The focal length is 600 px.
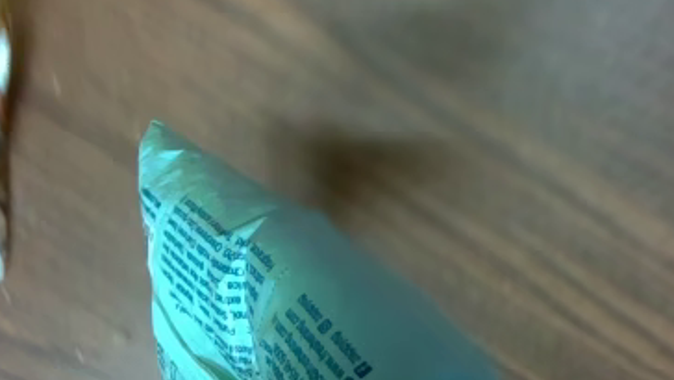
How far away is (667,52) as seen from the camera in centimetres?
18.0

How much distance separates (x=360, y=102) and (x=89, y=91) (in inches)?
3.87

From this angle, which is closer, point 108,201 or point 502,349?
point 502,349

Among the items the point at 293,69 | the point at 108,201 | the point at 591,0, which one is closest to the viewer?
the point at 591,0

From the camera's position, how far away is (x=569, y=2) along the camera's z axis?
0.183m

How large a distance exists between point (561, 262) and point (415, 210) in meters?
0.051

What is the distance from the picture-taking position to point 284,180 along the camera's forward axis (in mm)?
209

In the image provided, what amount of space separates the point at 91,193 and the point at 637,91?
191mm

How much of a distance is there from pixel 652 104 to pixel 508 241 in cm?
6.0

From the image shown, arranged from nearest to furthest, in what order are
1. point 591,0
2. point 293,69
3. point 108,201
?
point 591,0 → point 293,69 → point 108,201

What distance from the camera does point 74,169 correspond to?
22.5 cm

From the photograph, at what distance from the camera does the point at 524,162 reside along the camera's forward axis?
19.2 centimetres

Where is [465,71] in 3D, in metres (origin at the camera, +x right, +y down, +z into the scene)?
(0.041, -0.037, 0.192)

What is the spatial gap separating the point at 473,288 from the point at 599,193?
51mm

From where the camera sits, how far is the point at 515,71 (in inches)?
7.44

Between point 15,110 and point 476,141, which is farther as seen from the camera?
point 15,110

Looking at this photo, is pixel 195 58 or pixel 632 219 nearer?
pixel 632 219

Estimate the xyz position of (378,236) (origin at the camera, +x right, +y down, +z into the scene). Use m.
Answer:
(0.014, 0.016, 0.206)

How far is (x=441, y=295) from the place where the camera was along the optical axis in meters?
0.204

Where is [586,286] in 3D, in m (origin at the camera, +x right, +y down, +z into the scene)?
(0.082, 0.032, 0.195)

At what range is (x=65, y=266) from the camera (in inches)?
9.15

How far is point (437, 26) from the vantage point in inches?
7.54

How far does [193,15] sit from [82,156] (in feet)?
0.221
